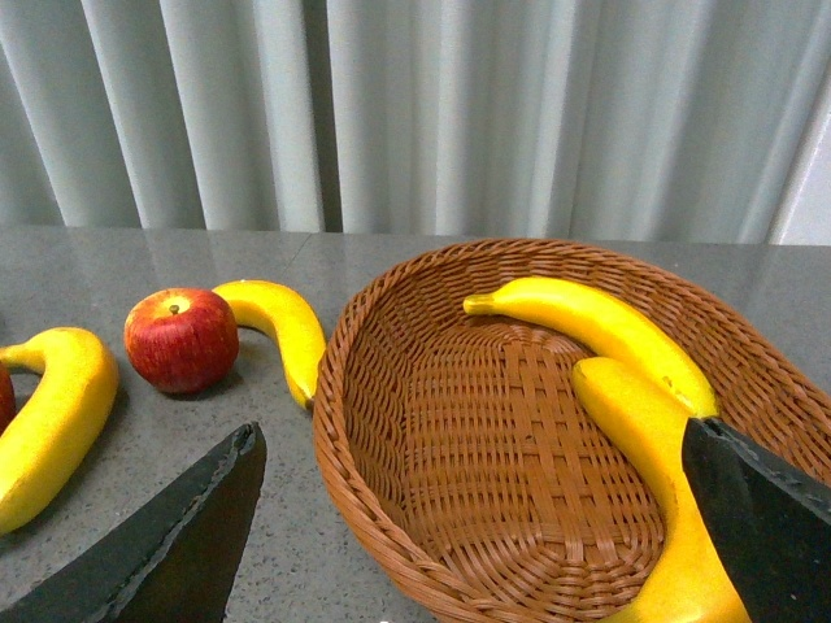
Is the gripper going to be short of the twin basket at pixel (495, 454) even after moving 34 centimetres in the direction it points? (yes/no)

no

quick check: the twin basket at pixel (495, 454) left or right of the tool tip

right

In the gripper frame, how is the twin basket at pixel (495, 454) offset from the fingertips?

right by 3.6 centimetres; down by 14.5 centimetres; forward by 14.0 centimetres

